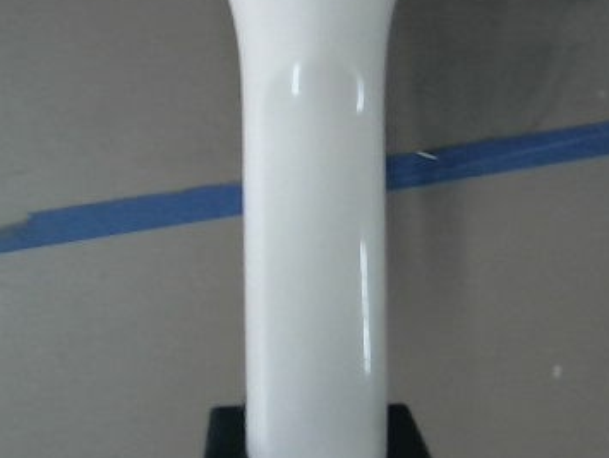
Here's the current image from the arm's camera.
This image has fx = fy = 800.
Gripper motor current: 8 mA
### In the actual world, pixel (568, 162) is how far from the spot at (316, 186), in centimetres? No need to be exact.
12 cm

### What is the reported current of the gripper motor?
8 mA

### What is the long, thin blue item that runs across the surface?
A strip of tape

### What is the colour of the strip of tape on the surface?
Blue

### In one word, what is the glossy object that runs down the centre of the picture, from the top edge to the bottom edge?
Handle

